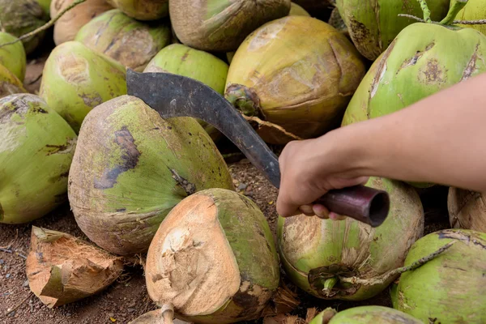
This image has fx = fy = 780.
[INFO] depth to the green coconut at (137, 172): 42.7 inches
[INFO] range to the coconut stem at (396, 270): 36.3 inches
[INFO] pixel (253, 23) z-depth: 53.1 inches
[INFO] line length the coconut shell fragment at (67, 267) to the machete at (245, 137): 13.1 inches
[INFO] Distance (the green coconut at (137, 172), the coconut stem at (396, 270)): 15.1 inches
